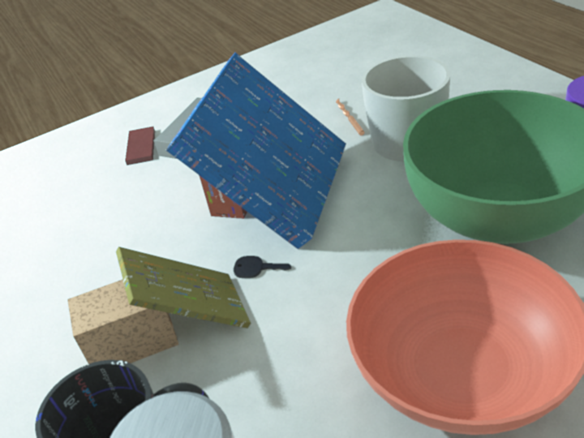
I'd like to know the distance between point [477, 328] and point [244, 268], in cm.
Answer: 21
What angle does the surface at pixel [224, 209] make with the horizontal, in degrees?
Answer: 90
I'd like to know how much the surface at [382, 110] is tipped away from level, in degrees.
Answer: 88
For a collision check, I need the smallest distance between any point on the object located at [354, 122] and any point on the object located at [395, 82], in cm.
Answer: 1
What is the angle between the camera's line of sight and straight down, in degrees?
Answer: 50
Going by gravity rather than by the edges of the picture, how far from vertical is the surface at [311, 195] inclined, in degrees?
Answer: 44
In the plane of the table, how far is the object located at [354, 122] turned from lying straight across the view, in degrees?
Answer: 73
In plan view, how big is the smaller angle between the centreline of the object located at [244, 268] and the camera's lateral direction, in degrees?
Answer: 9
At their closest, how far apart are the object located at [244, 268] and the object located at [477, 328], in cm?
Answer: 10
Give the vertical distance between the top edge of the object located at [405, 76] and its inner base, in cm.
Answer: 8
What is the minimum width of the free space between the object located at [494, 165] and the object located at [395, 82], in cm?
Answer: 2
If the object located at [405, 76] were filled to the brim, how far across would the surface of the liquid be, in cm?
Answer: 8
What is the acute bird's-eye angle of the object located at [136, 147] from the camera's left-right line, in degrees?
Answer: 83
